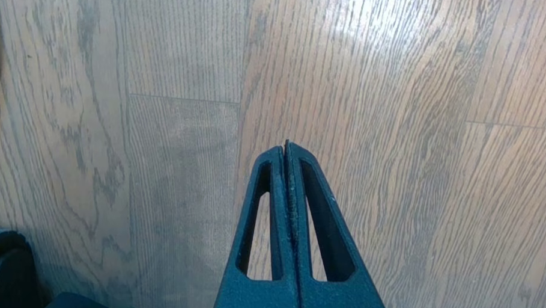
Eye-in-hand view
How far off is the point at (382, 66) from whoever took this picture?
Estimated at 42.1 cm.
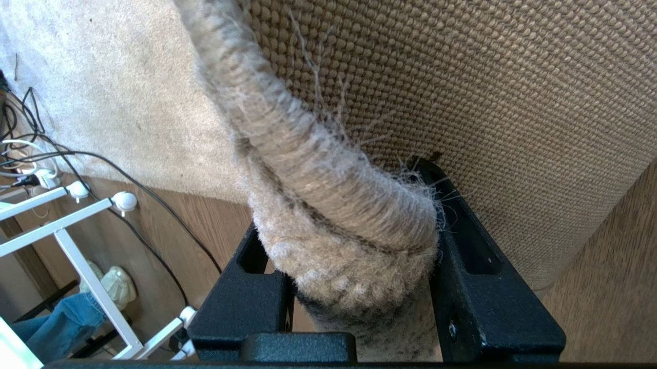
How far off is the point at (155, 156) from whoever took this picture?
Estimated at 66.7 cm.
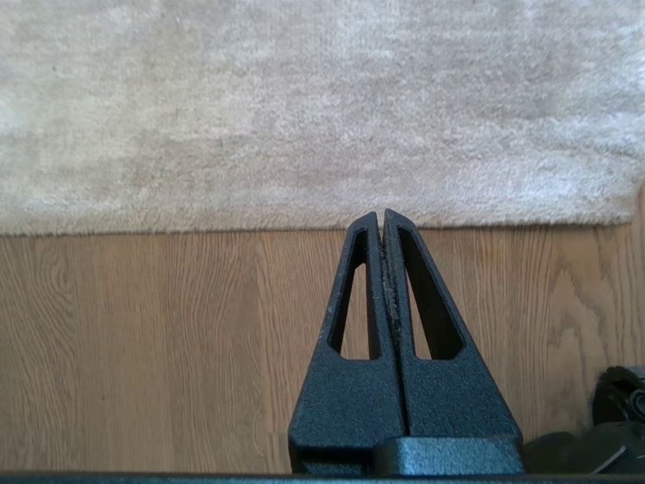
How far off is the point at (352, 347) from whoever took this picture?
Estimated at 55.3 cm.
